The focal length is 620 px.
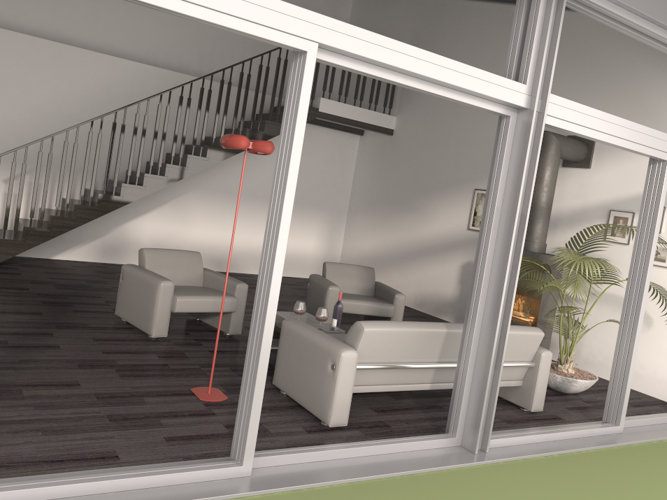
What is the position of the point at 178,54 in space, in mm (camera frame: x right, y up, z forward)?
(-2600, 3287, 10263)

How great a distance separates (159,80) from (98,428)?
682 cm

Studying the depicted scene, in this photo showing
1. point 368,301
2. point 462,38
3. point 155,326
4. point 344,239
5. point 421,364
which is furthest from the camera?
point 344,239

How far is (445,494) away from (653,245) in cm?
268

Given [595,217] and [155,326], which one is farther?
[595,217]

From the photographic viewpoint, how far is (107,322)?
584cm

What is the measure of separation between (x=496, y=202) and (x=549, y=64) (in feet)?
3.03

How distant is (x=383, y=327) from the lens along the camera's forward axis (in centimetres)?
412

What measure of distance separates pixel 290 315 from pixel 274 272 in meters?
2.73

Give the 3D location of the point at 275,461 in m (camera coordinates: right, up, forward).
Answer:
(-0.31, -1.12, 3.35)

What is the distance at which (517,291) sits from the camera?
7015 millimetres

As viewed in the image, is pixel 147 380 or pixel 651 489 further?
pixel 147 380

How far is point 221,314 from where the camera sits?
4.27 meters

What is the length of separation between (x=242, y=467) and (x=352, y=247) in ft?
26.5

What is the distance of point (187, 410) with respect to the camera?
3.98 meters

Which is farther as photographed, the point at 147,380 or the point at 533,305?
the point at 533,305

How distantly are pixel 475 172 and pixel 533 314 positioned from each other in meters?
2.36

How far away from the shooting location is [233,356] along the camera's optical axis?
211 inches

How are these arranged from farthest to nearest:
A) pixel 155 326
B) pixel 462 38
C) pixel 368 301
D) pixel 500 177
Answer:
pixel 462 38
pixel 368 301
pixel 155 326
pixel 500 177

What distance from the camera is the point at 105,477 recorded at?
2.83 meters

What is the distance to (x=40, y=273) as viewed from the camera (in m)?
7.65

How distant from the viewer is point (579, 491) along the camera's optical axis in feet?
12.2

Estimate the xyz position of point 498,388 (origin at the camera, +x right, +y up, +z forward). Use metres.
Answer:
(1.05, -0.88, 4.01)
